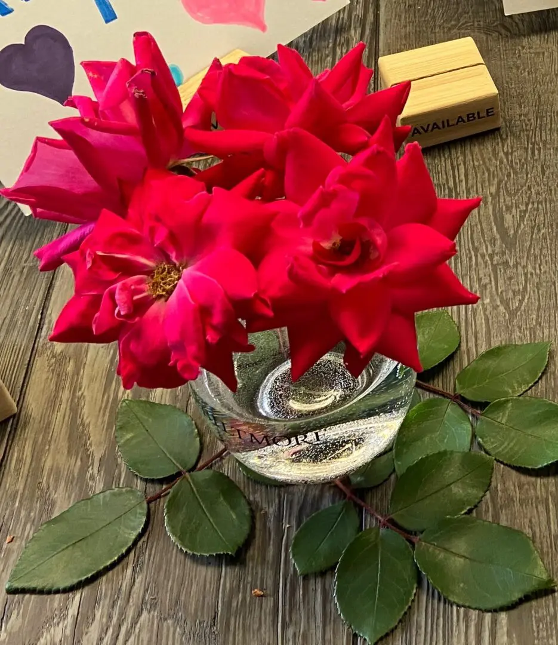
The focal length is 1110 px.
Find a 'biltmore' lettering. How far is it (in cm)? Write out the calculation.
Pixel: (280, 438)
Edge pixels: (239, 438), (321, 438)
Span in pixels = 321 - 239 = 82 px
Actual span ~ 3.3 cm
Depth = focal length * actual span / span in pixels = 1110 * 3.3 / 82 = 44.7 cm
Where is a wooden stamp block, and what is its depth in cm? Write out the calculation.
Pixel: (444, 90)
Edge pixels: (382, 57), (501, 123)
Span in pixels = sqrt((501 - 382)**2 + (123 - 57)**2) = 136 px
Actual span ~ 7.7 cm
Depth = focal length * actual span / span in pixels = 1110 * 7.7 / 136 = 62.8 cm
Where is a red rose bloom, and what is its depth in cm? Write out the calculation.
Pixel: (357, 251)
Edge pixels: (353, 372), (386, 119)
Span in pixels = sqrt((386 - 353)**2 + (372 - 119)**2) = 255 px
Actual span ~ 8.1 cm
Depth = focal length * actual span / span in pixels = 1110 * 8.1 / 255 = 35.3 cm
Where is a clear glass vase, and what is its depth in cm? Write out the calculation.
Pixel: (304, 411)
Edge pixels: (200, 407), (404, 414)
Span in pixels = sqrt((404 - 200)**2 + (414 - 407)**2) = 204 px
Actual span ~ 8.6 cm
Depth = focal length * actual span / span in pixels = 1110 * 8.6 / 204 = 46.8 cm
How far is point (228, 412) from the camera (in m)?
0.457
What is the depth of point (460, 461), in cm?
47.1
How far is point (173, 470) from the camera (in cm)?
50.5
